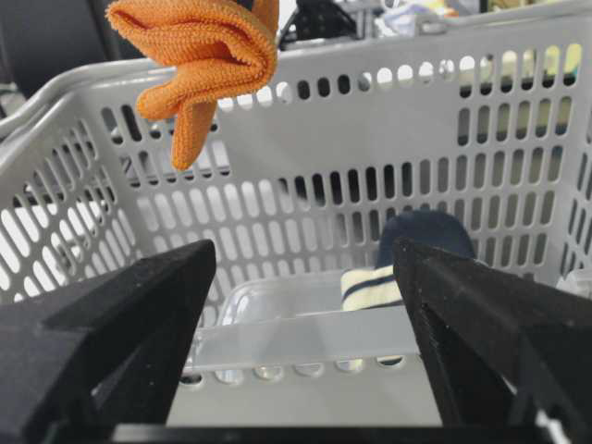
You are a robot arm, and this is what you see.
What's the z-distance of point (x=480, y=246) from the camera, in centimeters? Number only.
Answer:
47.8
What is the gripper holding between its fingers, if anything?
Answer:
The gripper doesn't appear to be holding anything between its fingers.
Which is nearer in depth, the cloth at (x=200, y=55) or point (x=525, y=359)?
Answer:
point (x=525, y=359)
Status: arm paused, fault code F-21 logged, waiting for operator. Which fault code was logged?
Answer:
Fault code F-21
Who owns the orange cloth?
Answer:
I can't tell from the photo who owns the orange cloth.
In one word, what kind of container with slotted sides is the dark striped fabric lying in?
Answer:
Basket
Not the pixel distance, the real one: how far is the cloth at (x=200, y=55) from point (x=480, y=246), in centimeters? Number only.
Answer:
29.3
